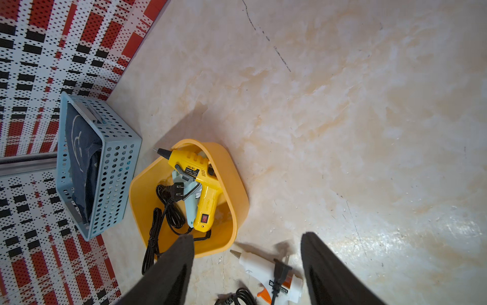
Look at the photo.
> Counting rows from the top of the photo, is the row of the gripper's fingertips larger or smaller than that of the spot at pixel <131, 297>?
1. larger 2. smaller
2
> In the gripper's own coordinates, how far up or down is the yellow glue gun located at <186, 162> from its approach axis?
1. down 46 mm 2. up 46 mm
1
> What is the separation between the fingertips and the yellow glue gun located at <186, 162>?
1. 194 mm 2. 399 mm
1
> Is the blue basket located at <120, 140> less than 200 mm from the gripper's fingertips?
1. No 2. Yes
1
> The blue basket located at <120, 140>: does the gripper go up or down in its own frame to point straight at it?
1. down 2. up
1
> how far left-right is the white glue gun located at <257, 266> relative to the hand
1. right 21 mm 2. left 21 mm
1
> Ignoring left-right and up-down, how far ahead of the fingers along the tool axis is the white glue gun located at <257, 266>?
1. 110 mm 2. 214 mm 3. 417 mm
1
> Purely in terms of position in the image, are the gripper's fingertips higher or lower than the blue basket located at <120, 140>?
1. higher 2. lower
2
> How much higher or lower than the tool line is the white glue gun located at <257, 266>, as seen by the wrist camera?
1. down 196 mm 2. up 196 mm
1
